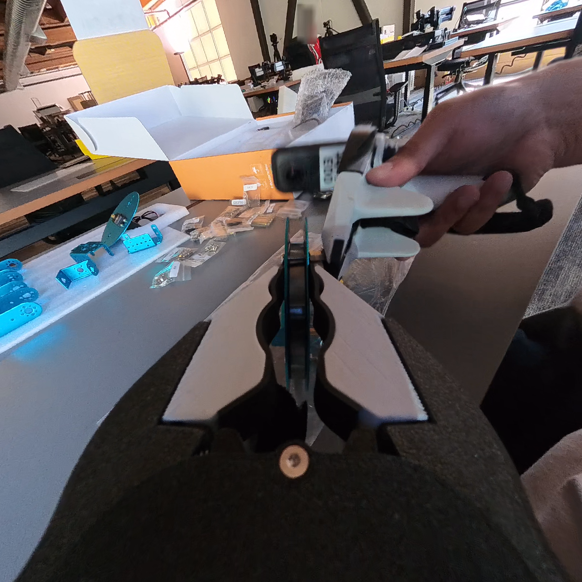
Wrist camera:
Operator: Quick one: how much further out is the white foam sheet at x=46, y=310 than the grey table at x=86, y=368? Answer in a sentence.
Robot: The camera's distance to the white foam sheet at x=46, y=310 is greater than its distance to the grey table at x=86, y=368 by 97 millimetres.
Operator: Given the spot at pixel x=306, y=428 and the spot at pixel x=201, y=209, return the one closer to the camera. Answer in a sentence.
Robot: Of the spot at pixel x=306, y=428 and the spot at pixel x=201, y=209, the camera is closer to the spot at pixel x=306, y=428.
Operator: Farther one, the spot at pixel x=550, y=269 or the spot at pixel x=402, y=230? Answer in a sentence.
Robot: Measured from the camera, the farther of the spot at pixel x=550, y=269 and the spot at pixel x=402, y=230 is the spot at pixel x=550, y=269.
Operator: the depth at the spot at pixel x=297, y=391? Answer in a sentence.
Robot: The distance between the lens and the spot at pixel x=297, y=391 is 153 millimetres.
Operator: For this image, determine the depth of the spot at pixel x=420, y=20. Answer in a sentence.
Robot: The z-distance from the camera to the spot at pixel x=420, y=20 is 3085 millimetres.
